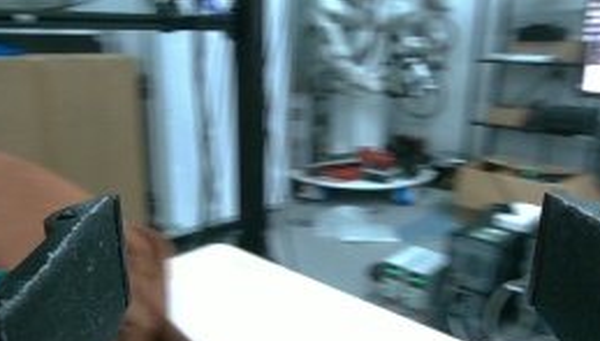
camera-to-point at (211, 284) distance: 2.2ft
camera-to-point at (316, 305) distance: 2.1ft
camera range to the point at (566, 77): 10.5ft
greater camera distance (the point at (494, 45), the point at (506, 242)): The point at (494, 45)
the point at (506, 242) to the point at (316, 305) dist: 3.8ft
which farther the point at (471, 124) or the point at (522, 191): The point at (471, 124)
